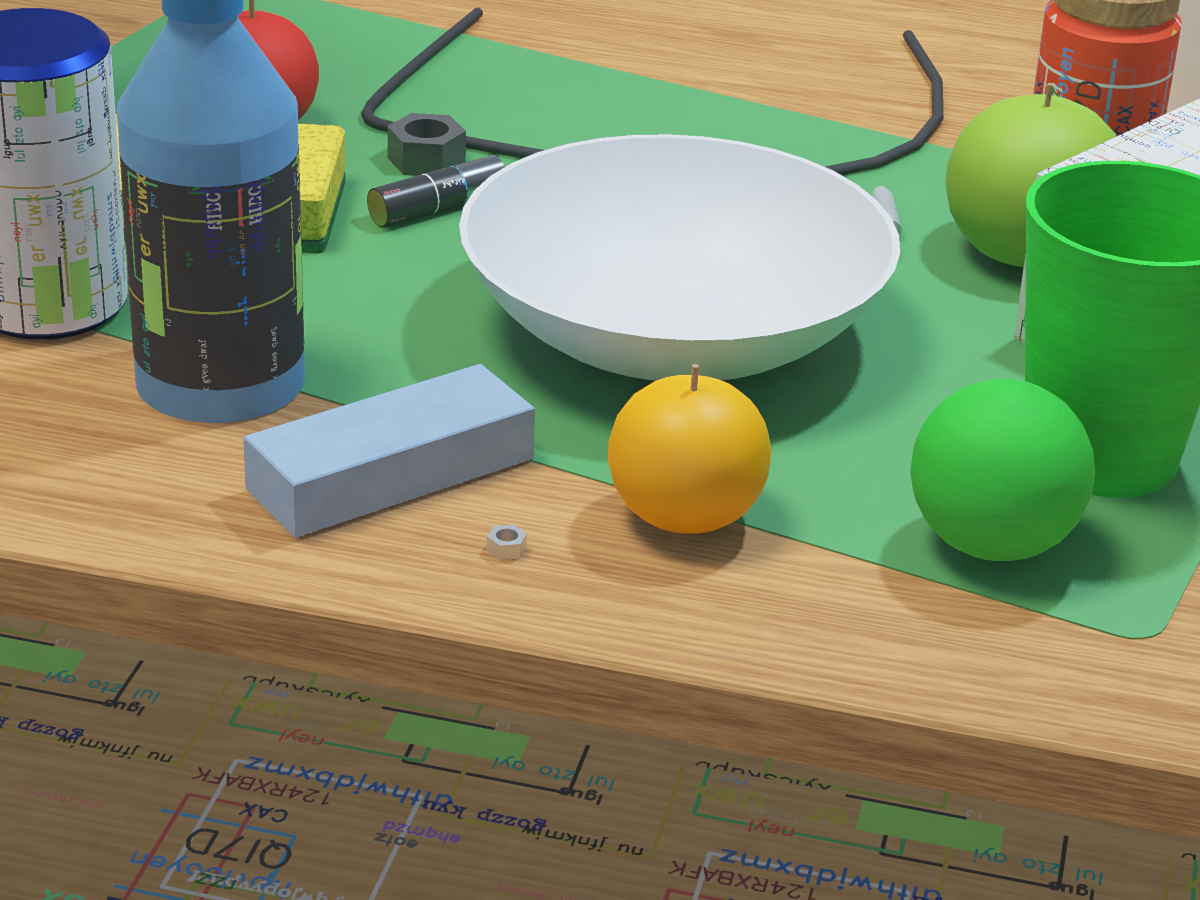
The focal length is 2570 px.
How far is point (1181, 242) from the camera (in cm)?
99.4
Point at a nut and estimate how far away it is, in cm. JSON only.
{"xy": [506, 542], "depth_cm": 93.7}
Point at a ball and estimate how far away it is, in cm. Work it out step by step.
Position in the image: (1002, 470)
Opposite edges: (910, 470), (1094, 470)
Span in the image = 1094 - 910 = 184 px
Physical span ≈ 6.6 cm
Depth = focal length × physical span / span in the image = 2570 × 6.6 / 184 = 92.2 cm
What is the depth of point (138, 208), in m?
0.97
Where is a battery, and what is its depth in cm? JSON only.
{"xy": [429, 191], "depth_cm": 115.4}
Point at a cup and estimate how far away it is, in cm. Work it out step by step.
Position in the image: (1118, 312)
Opposite edges: (1112, 160), (1112, 496)
Span in the image = 496 - 160 = 336 px
Physical span ≈ 13.0 cm
Depth = focal length × physical span / span in the image = 2570 × 13.0 / 336 = 99.4 cm
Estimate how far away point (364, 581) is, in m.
0.92
